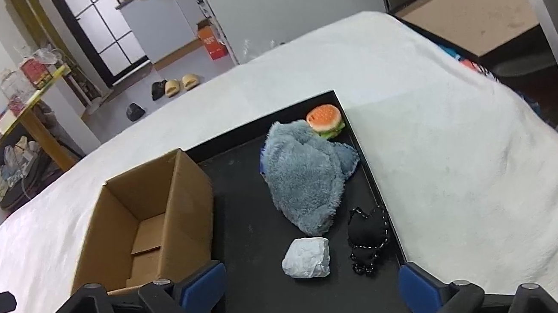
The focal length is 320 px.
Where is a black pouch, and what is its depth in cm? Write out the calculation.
Pixel: (367, 236)
Edges: (368, 214), (371, 273)
Size in pixels = √((371 - 368)² + (273 - 214)²) = 59 px
Real size ≈ 5.9 cm
Distance from the camera = focal length × real size / size in pixels = 320 × 5.9 / 59 = 32.0 cm
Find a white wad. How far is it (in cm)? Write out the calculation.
Pixel: (307, 259)
Edges: (283, 259), (330, 257)
Size in pixels = √((330 - 283)² + (259 - 257)²) = 47 px
Real size ≈ 4.8 cm
Distance from the camera = focal length × real size / size in pixels = 320 × 4.8 / 47 = 32.7 cm
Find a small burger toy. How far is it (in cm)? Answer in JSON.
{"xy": [325, 121], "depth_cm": 42.4}
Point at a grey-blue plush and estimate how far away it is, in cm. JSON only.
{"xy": [307, 176], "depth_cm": 33.8}
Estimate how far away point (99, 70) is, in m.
2.634
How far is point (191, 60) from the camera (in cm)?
228.3
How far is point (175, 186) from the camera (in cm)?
34.0
